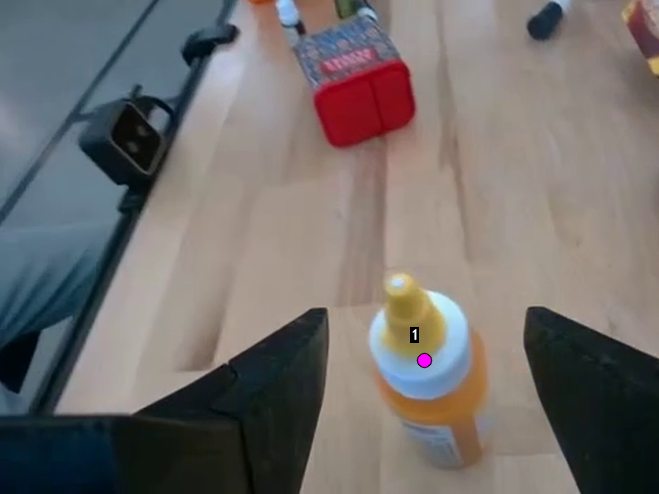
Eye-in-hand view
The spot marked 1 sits 0.011 metres from the gripper's fingertips.
